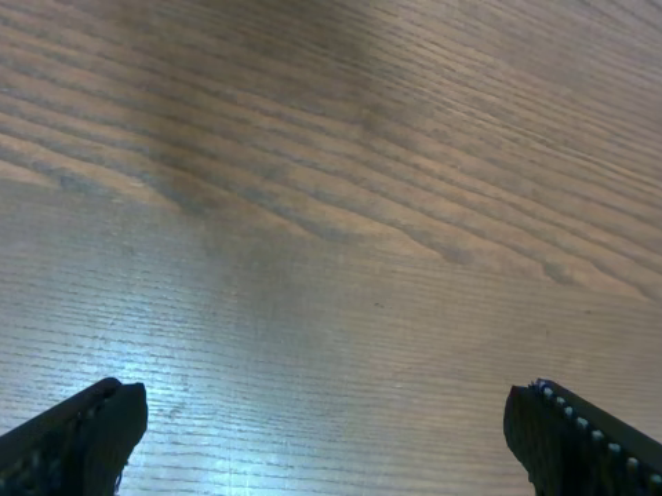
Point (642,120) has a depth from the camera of 13 inches.
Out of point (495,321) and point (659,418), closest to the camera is point (495,321).
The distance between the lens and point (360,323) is 11 inches.
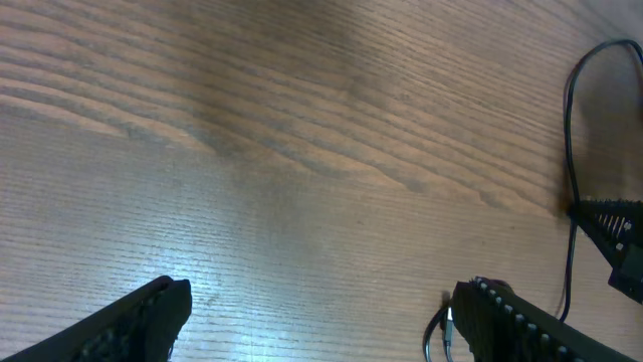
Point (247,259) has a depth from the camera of 10 inches.
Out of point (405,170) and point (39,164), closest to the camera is point (39,164).
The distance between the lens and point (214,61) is 9 inches.
